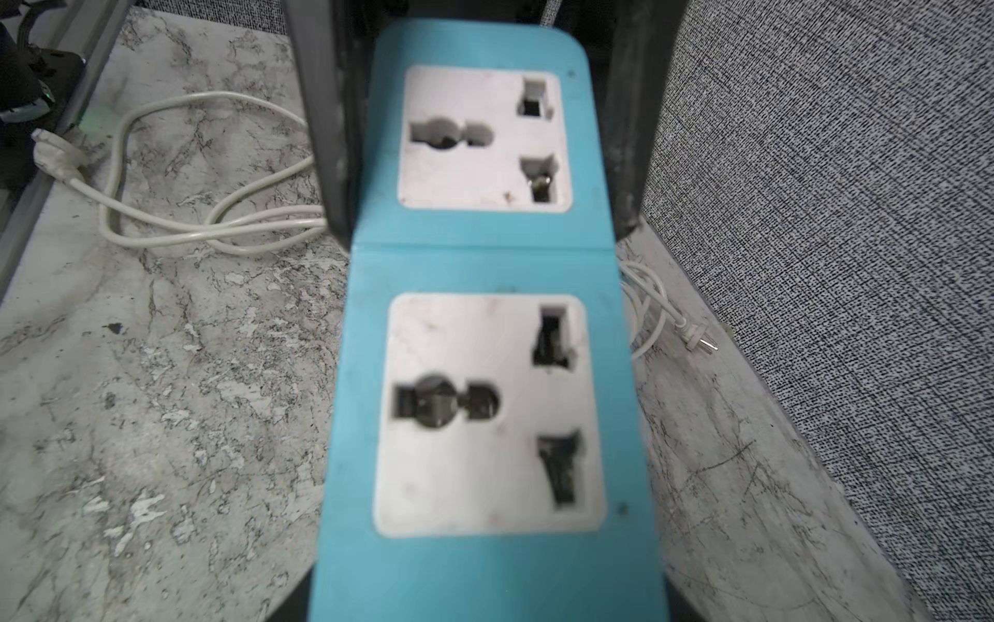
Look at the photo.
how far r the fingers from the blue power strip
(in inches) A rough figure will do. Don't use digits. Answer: Two inches.
